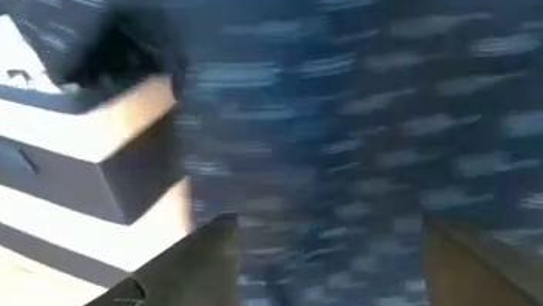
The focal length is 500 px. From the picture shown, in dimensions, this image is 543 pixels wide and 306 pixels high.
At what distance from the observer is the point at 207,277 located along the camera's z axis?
0.265 ft

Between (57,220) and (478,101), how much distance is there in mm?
273

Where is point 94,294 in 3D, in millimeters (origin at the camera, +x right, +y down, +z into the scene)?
(-148, 119, 429)

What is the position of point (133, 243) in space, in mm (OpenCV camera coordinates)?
(-84, 55, 311)

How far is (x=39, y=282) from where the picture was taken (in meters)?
0.44

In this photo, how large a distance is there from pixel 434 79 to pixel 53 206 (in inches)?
9.80

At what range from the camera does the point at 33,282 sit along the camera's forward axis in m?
0.44

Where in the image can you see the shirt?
(420, 64)

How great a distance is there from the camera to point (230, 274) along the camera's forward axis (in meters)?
0.10

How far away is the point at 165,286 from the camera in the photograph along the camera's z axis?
0.07m

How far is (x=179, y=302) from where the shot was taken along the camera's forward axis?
0.07 meters

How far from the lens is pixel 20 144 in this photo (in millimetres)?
252

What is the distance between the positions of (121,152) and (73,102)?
3.6 cm

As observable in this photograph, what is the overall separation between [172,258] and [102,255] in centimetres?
28.4

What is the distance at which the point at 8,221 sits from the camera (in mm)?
366
